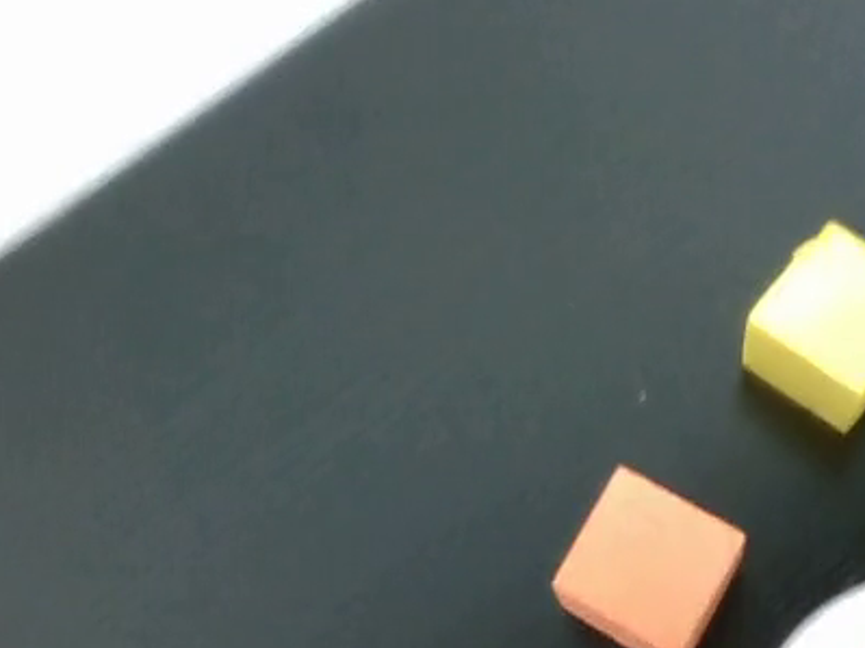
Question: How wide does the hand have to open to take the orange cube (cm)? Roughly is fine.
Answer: About 4 cm.

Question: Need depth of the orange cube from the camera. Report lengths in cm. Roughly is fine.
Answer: About 33 cm.

